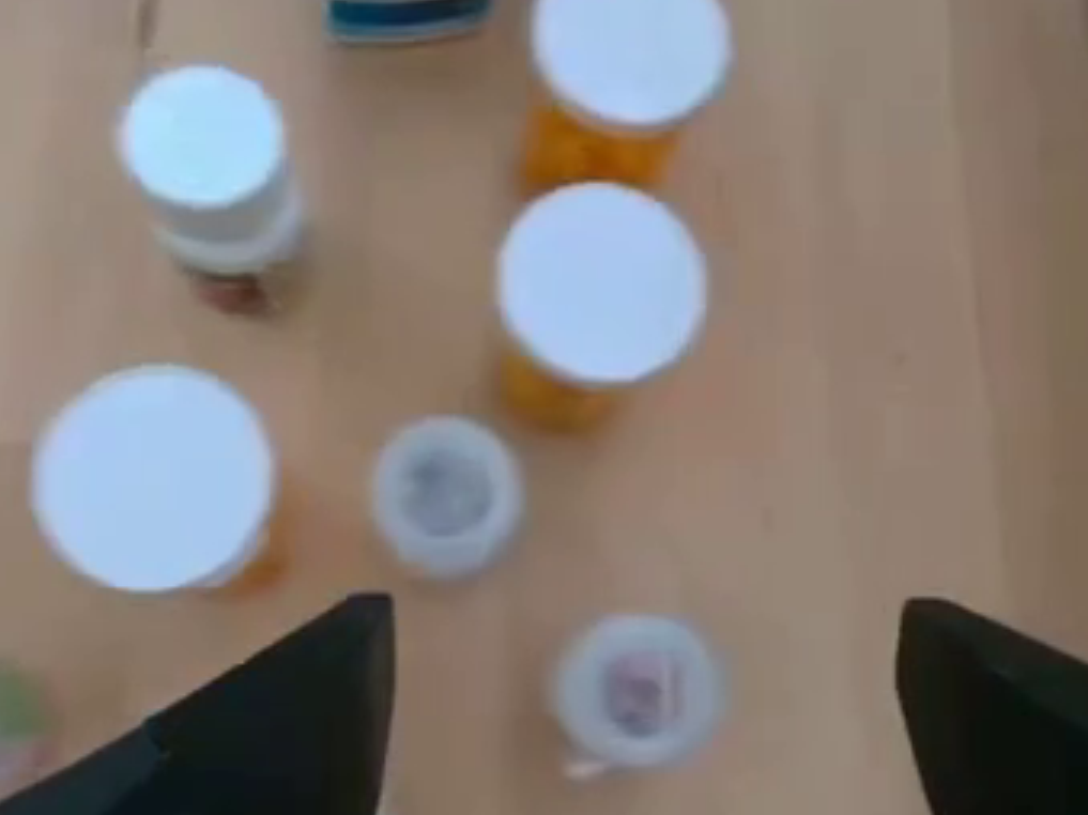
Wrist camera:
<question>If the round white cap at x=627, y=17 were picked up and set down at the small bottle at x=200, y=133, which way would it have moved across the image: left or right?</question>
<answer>left</answer>
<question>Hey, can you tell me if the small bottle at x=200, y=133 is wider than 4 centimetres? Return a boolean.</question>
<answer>false</answer>
